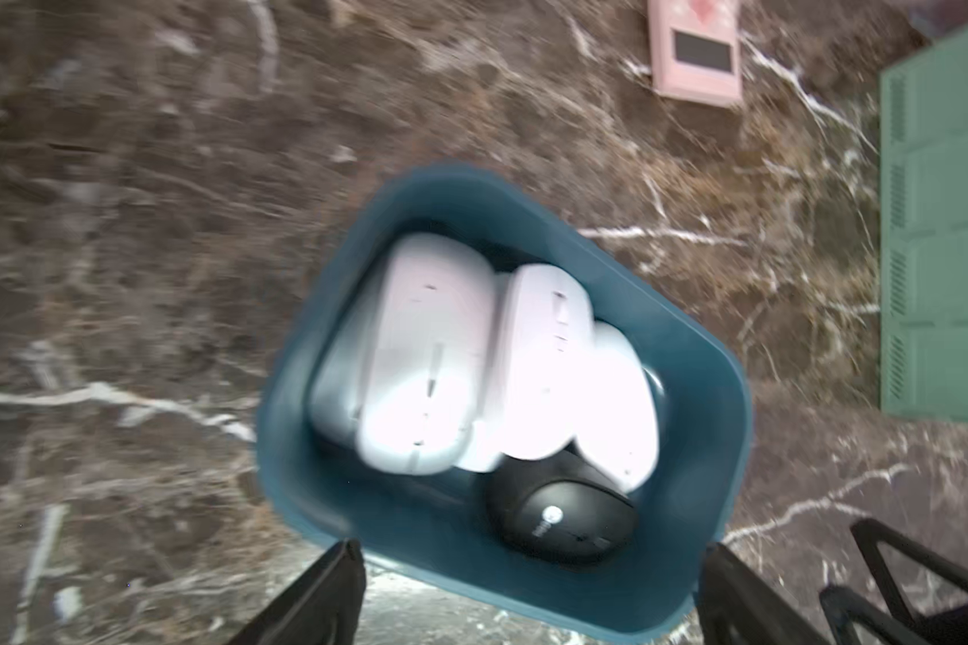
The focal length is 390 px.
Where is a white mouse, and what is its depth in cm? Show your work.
Position in the image: (428, 352)
Opposite edges: (370, 346), (484, 365)
Apparent span = √((484 − 370)² + (365 − 346)²) = 116 px
Actual span ≈ 5.0 cm
Depth = focal length × actual span ÷ apparent span = 390 × 5.0 ÷ 116 = 16.8 cm
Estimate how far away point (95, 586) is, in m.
0.17
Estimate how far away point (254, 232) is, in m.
0.20
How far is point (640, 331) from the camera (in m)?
0.24
